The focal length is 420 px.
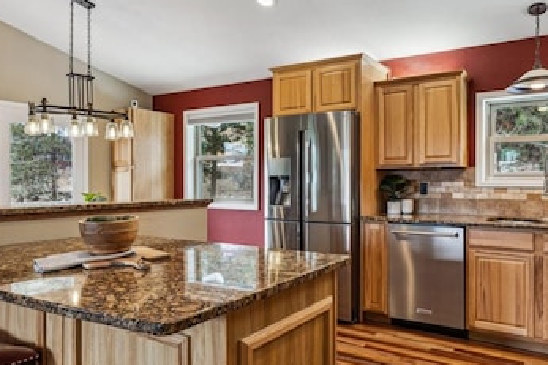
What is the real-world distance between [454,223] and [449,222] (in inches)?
1.9

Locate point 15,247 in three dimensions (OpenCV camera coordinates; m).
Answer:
(-1.25, 0.32, 2.27)

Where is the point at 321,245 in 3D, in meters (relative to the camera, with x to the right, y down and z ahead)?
(0.43, 0.55, 3.65)

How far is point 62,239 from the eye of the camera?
2565mm

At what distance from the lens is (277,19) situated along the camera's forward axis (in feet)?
12.2

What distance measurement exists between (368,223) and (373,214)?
238mm

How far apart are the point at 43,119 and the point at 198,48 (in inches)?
74.0

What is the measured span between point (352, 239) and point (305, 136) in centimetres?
99

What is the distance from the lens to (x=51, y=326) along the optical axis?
5.41 ft

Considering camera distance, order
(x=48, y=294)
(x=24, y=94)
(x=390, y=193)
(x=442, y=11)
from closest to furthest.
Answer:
(x=48, y=294) → (x=442, y=11) → (x=390, y=193) → (x=24, y=94)

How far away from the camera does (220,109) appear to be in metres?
5.45

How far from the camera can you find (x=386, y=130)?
3718 mm

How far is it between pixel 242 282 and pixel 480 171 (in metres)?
2.90

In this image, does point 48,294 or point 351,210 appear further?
point 351,210

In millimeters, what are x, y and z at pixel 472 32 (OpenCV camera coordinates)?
(1680, -1262, 3335)

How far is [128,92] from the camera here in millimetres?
5919

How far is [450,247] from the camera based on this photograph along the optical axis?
3.03 metres

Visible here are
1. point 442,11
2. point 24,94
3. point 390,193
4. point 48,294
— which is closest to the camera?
point 48,294

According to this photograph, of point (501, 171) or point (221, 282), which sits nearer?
point (221, 282)

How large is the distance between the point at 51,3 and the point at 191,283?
3891 millimetres

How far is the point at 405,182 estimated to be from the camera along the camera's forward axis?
3.76 meters

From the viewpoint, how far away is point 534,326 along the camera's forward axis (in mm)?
2698

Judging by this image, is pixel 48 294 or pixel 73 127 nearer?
pixel 48 294
